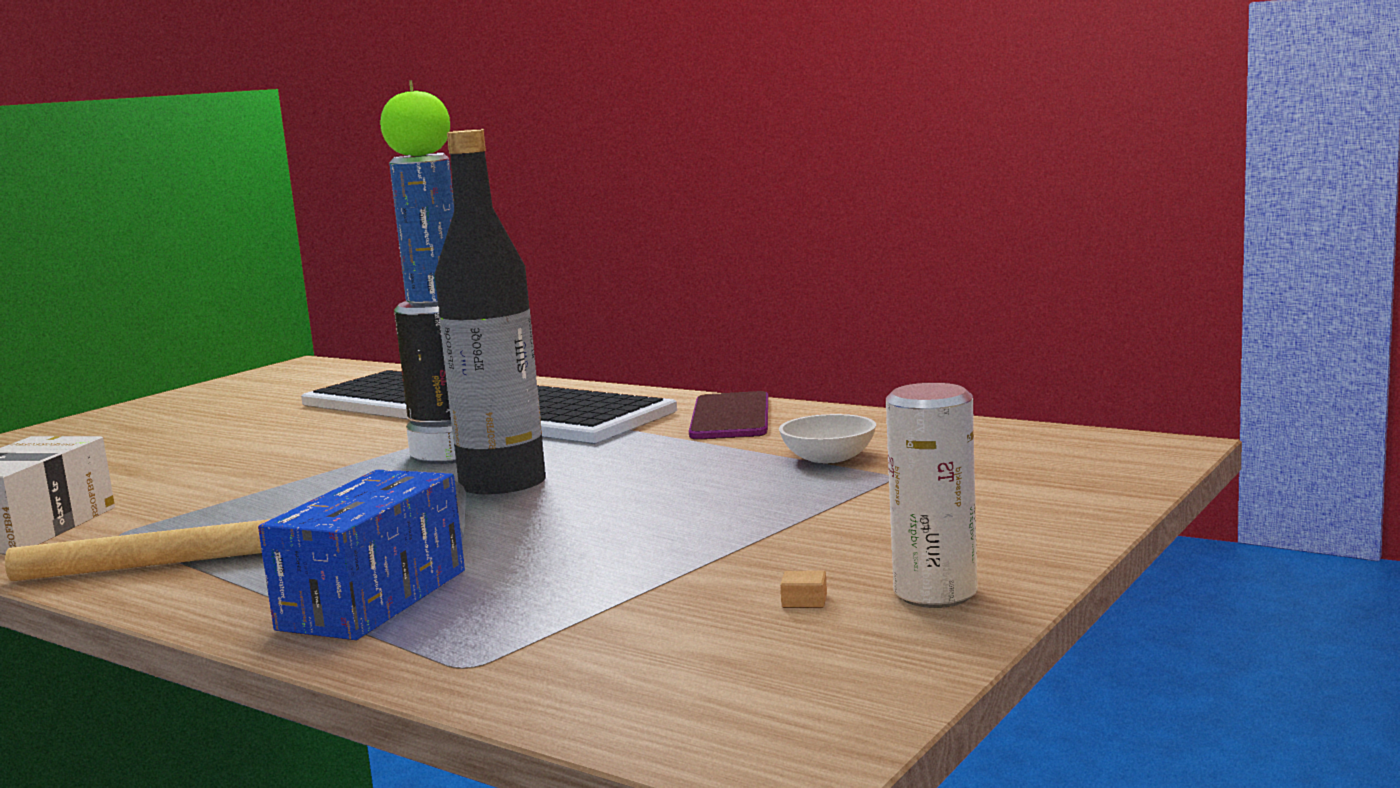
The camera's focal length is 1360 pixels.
When you look at this picture and think about how far things are from the camera, which would you say is nearer, the bottle at pixel x=487, y=336 or the block at pixel x=803, y=589?
The block
Between the box at pixel x=51, y=488 and the spot at x=319, y=393, what's closest to the camera?
The box at pixel x=51, y=488
Tell me how far into the scene the spot at x=310, y=620 sits, measured from the camera. Give it in m.
Approx. 0.87 metres
